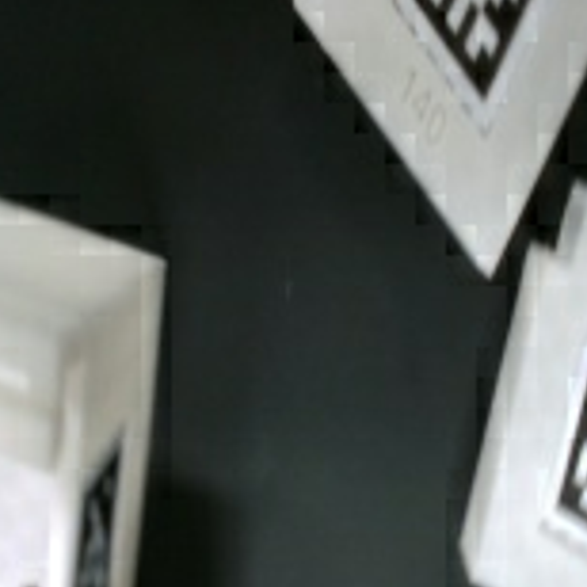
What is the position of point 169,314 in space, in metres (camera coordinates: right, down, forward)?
(-0.030, 0.003, 0.147)

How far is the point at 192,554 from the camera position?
152 millimetres

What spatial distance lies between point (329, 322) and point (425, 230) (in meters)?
0.026

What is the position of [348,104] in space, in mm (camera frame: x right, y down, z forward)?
(13, -25, 141)

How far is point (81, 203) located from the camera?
0.146 metres

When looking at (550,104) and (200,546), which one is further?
(200,546)

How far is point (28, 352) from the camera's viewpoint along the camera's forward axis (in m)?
0.092

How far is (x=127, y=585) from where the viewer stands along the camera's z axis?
14.8 cm

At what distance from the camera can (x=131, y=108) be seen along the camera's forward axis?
5.65 inches

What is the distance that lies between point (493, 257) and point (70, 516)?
89 millimetres

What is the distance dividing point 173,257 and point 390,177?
53 mm

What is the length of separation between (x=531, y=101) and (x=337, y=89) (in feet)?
0.141

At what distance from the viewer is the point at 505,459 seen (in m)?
0.133

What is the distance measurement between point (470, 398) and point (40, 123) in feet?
0.355

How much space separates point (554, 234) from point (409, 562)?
5.7cm

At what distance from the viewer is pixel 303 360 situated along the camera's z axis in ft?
0.479

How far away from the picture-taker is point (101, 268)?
5.22 inches

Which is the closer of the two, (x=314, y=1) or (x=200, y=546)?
(x=314, y=1)

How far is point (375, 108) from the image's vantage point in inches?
5.05

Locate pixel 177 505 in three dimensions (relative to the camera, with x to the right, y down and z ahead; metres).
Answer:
(-0.029, 0.030, 0.151)
